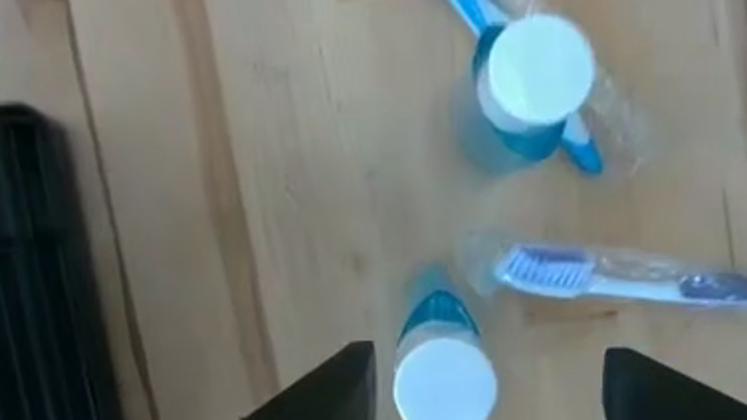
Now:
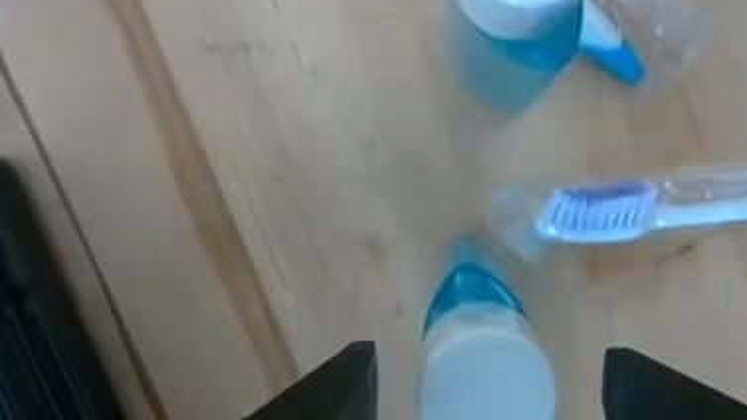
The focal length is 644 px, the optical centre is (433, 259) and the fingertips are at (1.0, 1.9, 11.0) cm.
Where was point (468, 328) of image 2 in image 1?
[439, 338]
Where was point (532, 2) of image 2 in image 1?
[531, 119]
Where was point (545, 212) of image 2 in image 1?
[504, 262]
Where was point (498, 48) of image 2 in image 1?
[498, 134]
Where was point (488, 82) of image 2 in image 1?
[482, 151]
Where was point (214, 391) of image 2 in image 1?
[195, 354]
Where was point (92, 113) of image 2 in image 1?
[142, 100]
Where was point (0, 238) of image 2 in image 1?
[45, 189]
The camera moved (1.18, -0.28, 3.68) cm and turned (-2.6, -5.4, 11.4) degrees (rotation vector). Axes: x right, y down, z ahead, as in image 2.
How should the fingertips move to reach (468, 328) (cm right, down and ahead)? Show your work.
Match in image 1: (439, 338)
Lens distortion: small
Without the rotation = (439, 338) rotated by (2.6, 5.4, -11.4) degrees = (512, 300)
Disparity in x = 512 - 468 = 44 px
Pixels from centre = 512 - 433 = 79 px
Depth = (focal length * move right - pixels from centre * move ahead) / disparity = (644 * 1.18 - 79 * 3.68) / 44 = (759.92 - 290.72) / 44 = 469.2 / 44 = 10.7 cm
Right of the camera = (x - centre x) * depth / focal length = (468 - 433) * 10.7 / 644 = 0.6 cm
Down from the camera = (y - centre y) * depth / focal length = (328 - 259) * 10.7 / 644 = 1.1 cm
From the fingertips = (right, down, depth) - fingertips = (0.6, 1.1, 10.7) - (1.0, 1.9, 11.0) = (-0.4, -0.8, -0.3) cm
Between the fingers? yes
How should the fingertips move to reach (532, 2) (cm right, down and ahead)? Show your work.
Match in image 1: (531, 119)
Lens distortion: small
Without the rotation = (531, 119) rotated by (2.6, 5.4, -11.4) degrees = (562, 62)
Disparity in y = 62 - 2 = 60 px
Pixels from centre = 62 - 259 = -197 px
Depth = (focal length * move down - pixels from centre * move ahead) / disparity = (644 * (-0.28) - (-197) * 3.68) / 60 = (-180.32 - (-724.96)) / 60 = 544.64 / 60 = 9.1 cm
Right of the camera = (x - centre x) * depth / focal length = (532 - 433) * 9.1 / 644 = 1.4 cm
Down from the camera = (y - centre y) * depth / focal length = (2 - 259) * 9.1 / 644 = -3.6 cm
From the fingertips = (right, down, depth) - fingertips = (1.4, -3.6, 9.1) - (1.0, 1.9, 11.0) = (0.4, -5.5, -1.9) cm
Between the fingers? no
